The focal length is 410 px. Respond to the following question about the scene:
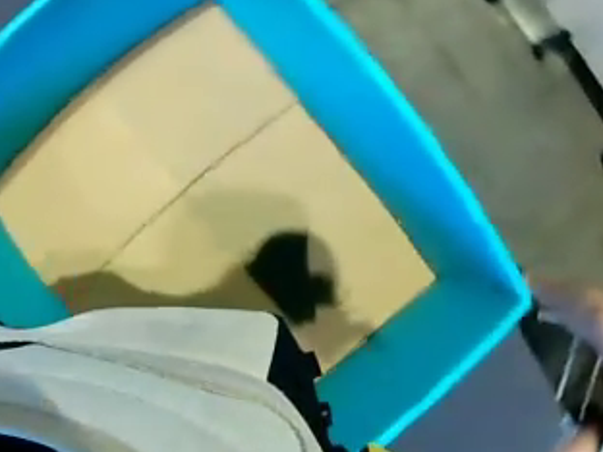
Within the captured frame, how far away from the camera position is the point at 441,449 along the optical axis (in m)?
0.380

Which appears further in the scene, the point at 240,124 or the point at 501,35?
the point at 501,35

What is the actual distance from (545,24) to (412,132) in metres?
1.530

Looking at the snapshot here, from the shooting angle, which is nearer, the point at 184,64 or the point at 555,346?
the point at 184,64

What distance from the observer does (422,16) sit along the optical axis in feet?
3.971

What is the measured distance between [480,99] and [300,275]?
116.5 centimetres

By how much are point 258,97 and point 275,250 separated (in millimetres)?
138

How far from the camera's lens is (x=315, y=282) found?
359 millimetres

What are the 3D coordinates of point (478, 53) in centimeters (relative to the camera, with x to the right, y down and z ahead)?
(59.1, -62.9, 123.8)

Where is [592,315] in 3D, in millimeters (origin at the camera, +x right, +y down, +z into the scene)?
(712, 192, 795)

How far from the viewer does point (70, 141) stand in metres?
0.328

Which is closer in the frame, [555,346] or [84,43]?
[84,43]

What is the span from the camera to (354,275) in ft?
1.194

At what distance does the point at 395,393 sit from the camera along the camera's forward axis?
0.260 metres

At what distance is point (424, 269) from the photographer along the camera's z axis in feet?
1.224

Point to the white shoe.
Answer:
(113, 441)

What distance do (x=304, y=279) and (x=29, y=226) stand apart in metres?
0.266

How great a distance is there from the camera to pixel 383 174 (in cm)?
32.1
